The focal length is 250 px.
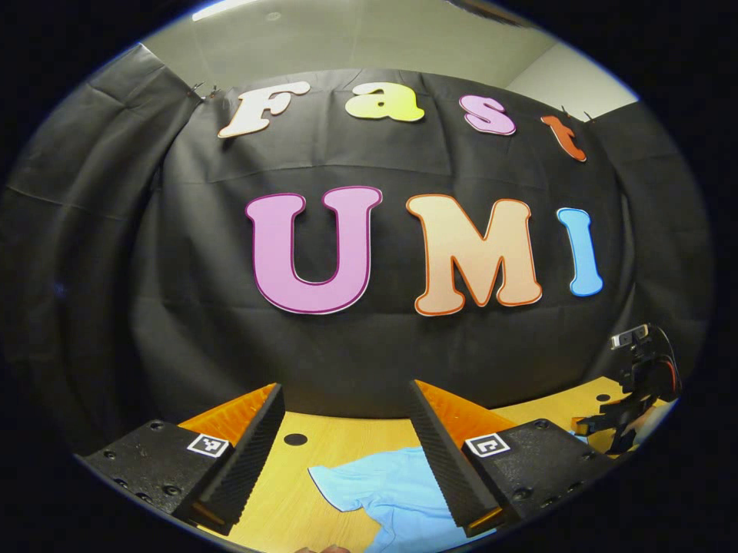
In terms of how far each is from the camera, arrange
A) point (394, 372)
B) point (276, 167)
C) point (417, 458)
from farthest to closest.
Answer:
1. point (276, 167)
2. point (394, 372)
3. point (417, 458)

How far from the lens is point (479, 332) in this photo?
0.483m

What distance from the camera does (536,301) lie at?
0.471 m

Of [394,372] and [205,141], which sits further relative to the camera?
[205,141]

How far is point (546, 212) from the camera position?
50.7 cm

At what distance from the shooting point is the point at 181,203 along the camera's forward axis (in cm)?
52.9

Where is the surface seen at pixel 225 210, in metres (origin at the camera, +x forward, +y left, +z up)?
(0.530, 0.362, 0.194)

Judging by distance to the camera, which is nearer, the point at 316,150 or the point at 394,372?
the point at 394,372

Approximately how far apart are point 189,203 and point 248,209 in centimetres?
21.9

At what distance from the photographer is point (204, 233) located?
1.705 feet

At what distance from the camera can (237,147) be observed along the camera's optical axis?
571mm

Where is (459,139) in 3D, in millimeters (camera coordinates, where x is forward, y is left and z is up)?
(567, -267, 443)

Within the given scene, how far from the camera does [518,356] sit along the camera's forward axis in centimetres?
47.5

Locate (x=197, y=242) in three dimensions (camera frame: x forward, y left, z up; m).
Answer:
(0.518, 0.438, 0.103)

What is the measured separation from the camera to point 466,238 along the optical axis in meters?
0.500

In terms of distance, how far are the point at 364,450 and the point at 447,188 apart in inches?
26.96

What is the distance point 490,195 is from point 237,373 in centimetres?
80.3

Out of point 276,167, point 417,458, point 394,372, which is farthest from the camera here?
point 276,167

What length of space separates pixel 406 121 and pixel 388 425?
0.916 metres

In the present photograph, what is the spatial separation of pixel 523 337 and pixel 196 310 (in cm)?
79.5

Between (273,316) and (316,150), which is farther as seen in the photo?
(316,150)

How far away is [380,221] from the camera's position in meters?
0.512

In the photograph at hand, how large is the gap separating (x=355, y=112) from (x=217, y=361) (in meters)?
0.889
